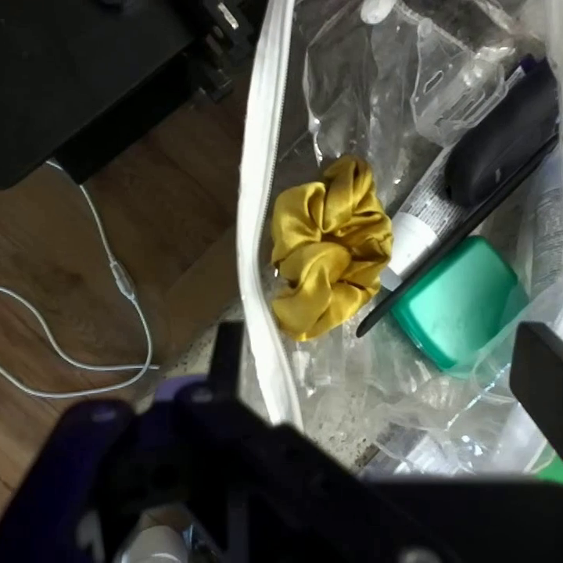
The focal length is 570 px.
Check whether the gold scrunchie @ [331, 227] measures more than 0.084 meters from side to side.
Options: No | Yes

No

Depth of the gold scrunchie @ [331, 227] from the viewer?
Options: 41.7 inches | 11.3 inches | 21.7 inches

11.3 inches

